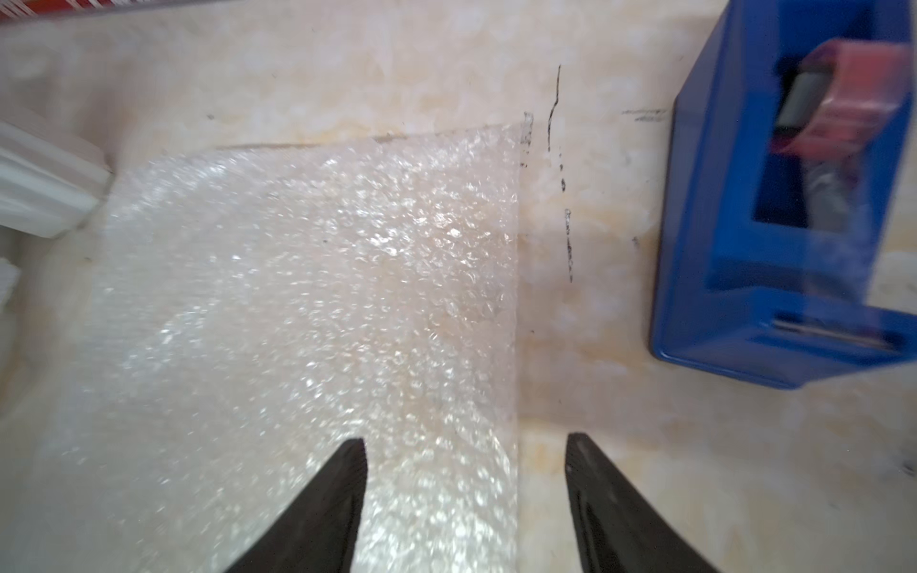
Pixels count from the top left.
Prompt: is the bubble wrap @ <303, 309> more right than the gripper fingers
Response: nope

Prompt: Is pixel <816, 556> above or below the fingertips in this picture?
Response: below

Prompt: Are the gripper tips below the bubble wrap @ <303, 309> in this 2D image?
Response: yep

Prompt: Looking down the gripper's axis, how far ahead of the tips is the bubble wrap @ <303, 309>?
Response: approx. 4.3 in

